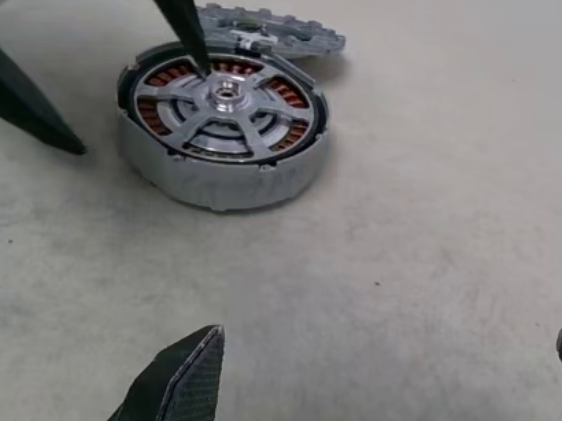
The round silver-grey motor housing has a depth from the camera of 217 mm.
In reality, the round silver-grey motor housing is 81 mm wide.
